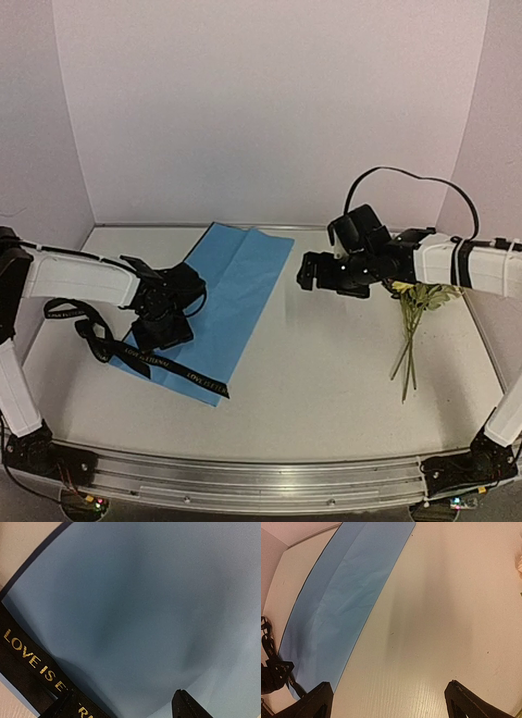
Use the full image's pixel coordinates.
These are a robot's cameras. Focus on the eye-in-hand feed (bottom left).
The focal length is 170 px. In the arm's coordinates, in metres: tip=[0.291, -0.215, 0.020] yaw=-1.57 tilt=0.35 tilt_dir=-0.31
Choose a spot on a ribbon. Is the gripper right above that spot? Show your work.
Ribbon: at (28, 656)
Spot straight below the gripper: (124, 678)
Error right in the picture ≈ -0.074 m
Error up in the picture ≈ 0.016 m
Picture right, in the arm's axes = (cos(yaw), sin(yaw)) = (cos(-1.57), sin(-1.57)) = (0.001, -1.000)
Picture up, in the arm's axes = (-sin(yaw), cos(yaw)) = (1.000, 0.001)
Move = error right × picture right + error up × picture up = -0.074 × (0.001, -1.000) + 0.016 × (1.000, 0.001) = (0.016, 0.074) m
New position = tip + move = (0.291, -0.215) + (0.016, 0.074) = (0.307, -0.141) m
Length of the move = √(0.016² + 0.074²) = 0.076 m
Lined up (within 0.02 m)? 0.076 ≥ 0.02, so no
